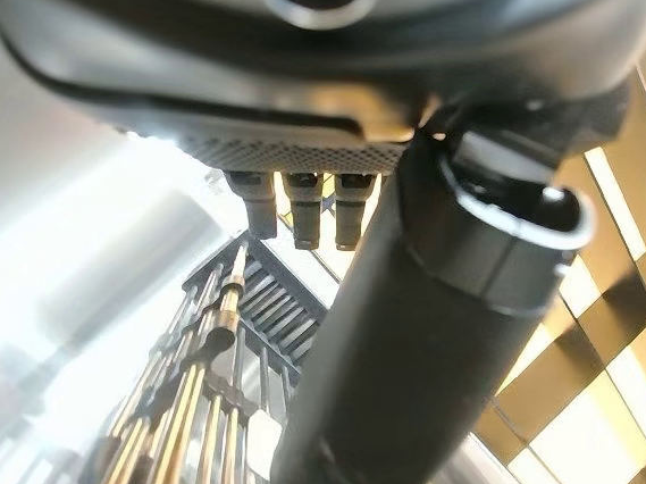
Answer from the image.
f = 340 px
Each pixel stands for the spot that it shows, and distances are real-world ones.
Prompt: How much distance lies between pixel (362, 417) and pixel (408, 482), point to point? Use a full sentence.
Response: The actual distance between pixel (362, 417) and pixel (408, 482) is close to 15 millimeters.

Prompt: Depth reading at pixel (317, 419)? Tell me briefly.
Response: Measured from the camera, pixel (317, 419) is 68 millimeters away.

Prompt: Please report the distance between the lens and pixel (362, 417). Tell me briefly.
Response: Pixel (362, 417) appears at a camera distance of 61 millimeters.

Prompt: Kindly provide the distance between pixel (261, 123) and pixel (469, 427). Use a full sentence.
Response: The segment joining pixel (261, 123) and pixel (469, 427) has a length of 65 millimeters.

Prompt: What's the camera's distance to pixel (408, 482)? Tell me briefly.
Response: Pixel (408, 482) lies at roughly 61 millimeters from the camera.

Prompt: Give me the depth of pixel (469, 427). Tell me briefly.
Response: The z-distance from the camera to pixel (469, 427) is 58 millimeters.

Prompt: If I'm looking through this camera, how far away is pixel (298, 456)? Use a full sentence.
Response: From where the picture was taken, pixel (298, 456) is about 72 millimeters away.

